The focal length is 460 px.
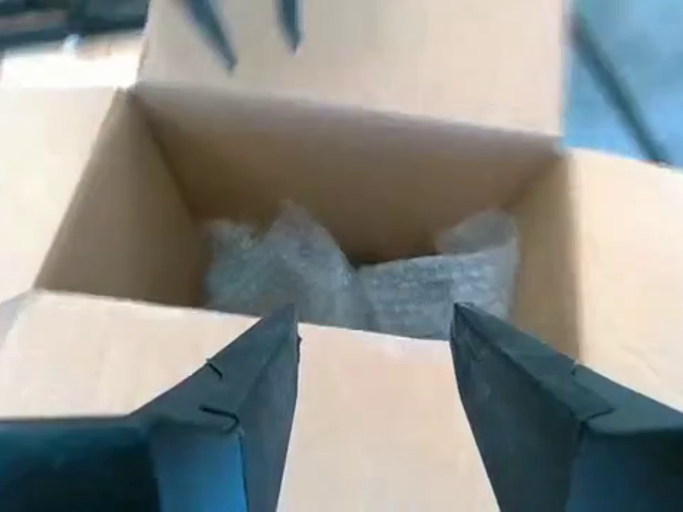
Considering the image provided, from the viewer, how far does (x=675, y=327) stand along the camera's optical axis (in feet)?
0.628

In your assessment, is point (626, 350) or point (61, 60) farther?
point (61, 60)

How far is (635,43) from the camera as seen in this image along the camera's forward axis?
195.3 cm

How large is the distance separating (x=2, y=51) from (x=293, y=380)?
69.5 centimetres

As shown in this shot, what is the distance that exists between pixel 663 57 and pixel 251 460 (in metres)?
2.478

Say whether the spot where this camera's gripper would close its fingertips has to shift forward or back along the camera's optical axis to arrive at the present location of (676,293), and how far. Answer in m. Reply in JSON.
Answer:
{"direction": "forward", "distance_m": 0.091}

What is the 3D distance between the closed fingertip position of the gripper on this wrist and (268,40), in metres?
0.249

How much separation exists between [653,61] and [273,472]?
242.5 cm

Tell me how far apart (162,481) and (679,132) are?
227.3 centimetres

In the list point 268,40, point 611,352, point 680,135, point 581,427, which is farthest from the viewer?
point 680,135

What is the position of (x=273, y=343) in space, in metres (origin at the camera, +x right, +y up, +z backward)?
(-0.012, -0.016, -0.083)

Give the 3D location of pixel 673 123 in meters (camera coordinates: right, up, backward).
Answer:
(1.312, 0.525, -1.819)

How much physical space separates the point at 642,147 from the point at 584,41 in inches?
20.69

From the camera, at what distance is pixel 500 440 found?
84 mm

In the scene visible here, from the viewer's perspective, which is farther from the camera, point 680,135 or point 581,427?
point 680,135

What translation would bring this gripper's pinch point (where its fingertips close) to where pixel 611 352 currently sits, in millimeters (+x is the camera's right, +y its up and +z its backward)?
(98, -20, -74)

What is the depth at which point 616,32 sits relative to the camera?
1.966 meters

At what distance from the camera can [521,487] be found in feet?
0.255

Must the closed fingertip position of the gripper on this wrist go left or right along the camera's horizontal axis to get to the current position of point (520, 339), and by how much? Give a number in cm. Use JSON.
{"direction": "right", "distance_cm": 2.4}

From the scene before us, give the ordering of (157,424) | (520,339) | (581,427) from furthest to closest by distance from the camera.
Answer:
(520,339) → (581,427) → (157,424)

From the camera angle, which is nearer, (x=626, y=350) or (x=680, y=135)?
(x=626, y=350)

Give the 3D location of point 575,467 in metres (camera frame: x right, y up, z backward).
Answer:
(0.032, -0.029, -0.064)

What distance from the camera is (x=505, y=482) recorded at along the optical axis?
0.083 m

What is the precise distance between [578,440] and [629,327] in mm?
154

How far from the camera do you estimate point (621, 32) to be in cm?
196.9

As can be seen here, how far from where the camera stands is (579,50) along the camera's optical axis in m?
1.910

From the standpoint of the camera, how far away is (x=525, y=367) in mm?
76
